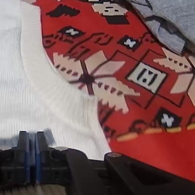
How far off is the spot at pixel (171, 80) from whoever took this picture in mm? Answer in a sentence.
It's 244 mm away.
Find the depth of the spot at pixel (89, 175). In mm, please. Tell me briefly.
Looks like 81 mm.
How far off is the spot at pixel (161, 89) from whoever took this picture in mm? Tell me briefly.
Depth: 234 mm.
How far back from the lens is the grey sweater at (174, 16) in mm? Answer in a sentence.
It's 263 mm away.
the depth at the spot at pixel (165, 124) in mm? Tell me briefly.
Estimated at 208 mm.
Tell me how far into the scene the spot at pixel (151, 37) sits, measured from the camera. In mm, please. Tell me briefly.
Close to 286 mm.
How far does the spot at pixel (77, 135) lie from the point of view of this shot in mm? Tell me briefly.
Estimated at 176 mm.
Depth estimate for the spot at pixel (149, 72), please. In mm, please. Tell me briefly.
Maybe 247 mm.
